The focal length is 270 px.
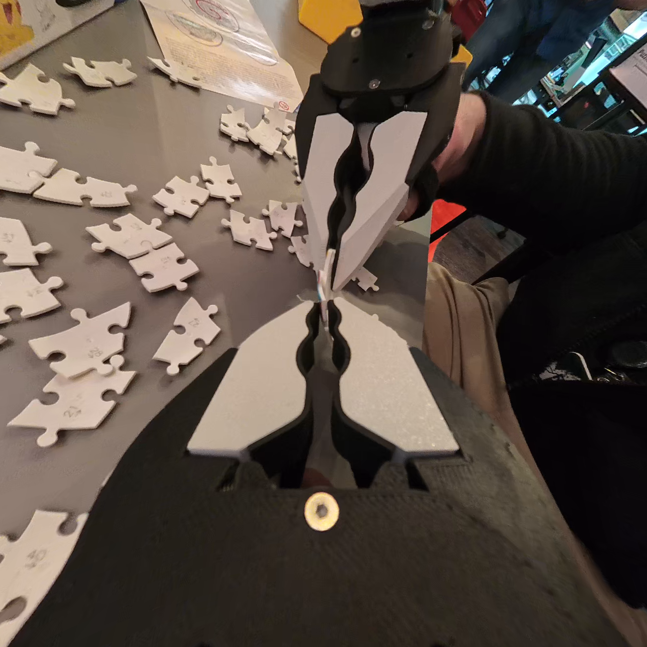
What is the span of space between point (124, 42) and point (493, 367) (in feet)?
1.54

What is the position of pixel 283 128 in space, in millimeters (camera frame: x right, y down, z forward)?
(-40, -196, 274)

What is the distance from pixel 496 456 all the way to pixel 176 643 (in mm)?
65

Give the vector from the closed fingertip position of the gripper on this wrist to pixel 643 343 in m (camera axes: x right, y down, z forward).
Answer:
(0.265, 0.026, 0.082)

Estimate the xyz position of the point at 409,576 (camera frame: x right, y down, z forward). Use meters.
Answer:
(0.013, 0.039, 0.042)

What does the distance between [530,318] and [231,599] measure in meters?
0.37

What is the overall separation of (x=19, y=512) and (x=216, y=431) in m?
0.10

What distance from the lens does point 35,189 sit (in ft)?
0.47

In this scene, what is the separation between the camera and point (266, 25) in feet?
1.16

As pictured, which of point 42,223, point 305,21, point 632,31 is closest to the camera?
point 42,223

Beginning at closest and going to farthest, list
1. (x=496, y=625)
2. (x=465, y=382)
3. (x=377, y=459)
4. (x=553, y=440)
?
(x=496, y=625), (x=377, y=459), (x=553, y=440), (x=465, y=382)

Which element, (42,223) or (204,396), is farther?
(42,223)

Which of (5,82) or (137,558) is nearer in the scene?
(137,558)

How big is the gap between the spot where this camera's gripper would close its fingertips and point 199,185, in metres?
0.14

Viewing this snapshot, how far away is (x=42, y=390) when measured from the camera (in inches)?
4.54

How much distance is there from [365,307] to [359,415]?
169 millimetres

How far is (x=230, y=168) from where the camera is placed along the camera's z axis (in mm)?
221

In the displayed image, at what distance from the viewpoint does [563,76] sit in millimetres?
3512

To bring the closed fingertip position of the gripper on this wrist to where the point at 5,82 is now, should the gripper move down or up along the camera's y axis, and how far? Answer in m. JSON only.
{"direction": "up", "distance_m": 0.130}

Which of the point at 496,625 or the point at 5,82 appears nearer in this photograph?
the point at 496,625

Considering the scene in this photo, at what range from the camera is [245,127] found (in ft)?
0.81

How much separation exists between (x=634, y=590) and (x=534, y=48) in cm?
199.9

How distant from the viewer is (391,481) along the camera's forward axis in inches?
2.22

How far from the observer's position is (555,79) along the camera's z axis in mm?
3536

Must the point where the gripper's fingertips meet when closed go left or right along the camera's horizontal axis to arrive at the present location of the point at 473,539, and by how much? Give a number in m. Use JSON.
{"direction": "right", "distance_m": 0.025}

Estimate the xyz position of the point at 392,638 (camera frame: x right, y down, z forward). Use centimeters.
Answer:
(0.9, 4.2, 3.6)

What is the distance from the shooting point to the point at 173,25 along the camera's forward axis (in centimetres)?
25.4
